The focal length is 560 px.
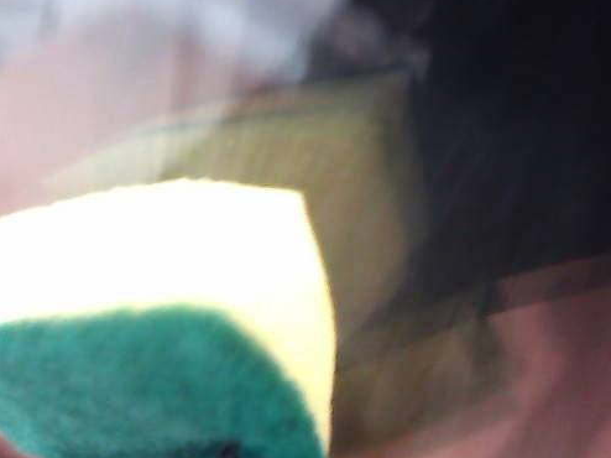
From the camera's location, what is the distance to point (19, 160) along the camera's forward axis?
1.719 ft

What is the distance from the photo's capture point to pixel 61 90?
59.1 cm

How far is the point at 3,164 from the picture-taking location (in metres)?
0.52

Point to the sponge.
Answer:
(155,316)

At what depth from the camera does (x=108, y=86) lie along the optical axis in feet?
2.01

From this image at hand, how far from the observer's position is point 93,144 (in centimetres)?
55.6

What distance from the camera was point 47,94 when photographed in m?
0.58
